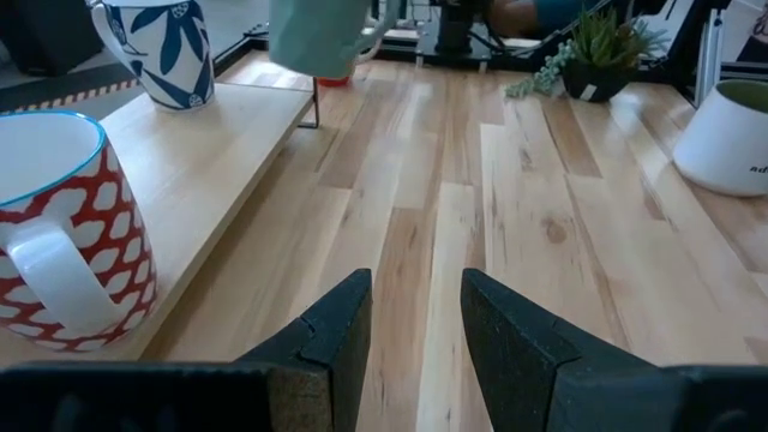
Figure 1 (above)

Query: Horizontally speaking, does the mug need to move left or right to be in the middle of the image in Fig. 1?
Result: Right.
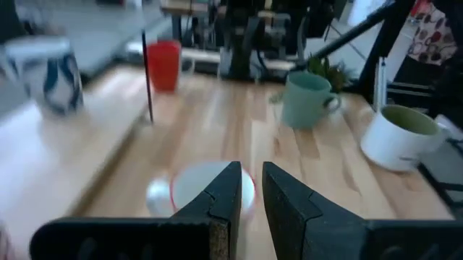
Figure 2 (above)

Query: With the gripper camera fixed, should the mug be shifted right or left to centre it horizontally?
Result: Left.
